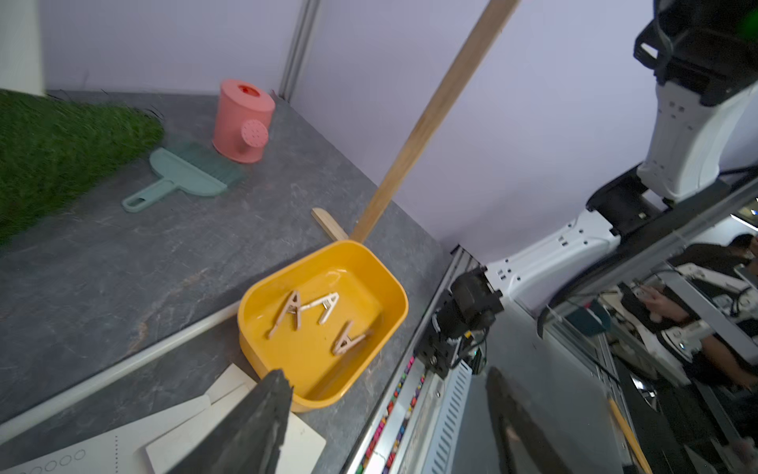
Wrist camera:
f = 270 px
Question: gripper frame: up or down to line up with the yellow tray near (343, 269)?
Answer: down

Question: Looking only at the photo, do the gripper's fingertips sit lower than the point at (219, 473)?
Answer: no

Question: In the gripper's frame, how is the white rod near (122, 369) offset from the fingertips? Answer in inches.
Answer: 9.9 to the left, 5.4 down, 4.4 forward

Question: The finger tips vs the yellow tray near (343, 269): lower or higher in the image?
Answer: lower

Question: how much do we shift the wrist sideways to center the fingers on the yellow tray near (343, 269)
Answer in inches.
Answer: 2.8 to the left

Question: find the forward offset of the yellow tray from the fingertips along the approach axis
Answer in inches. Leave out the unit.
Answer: 13.8

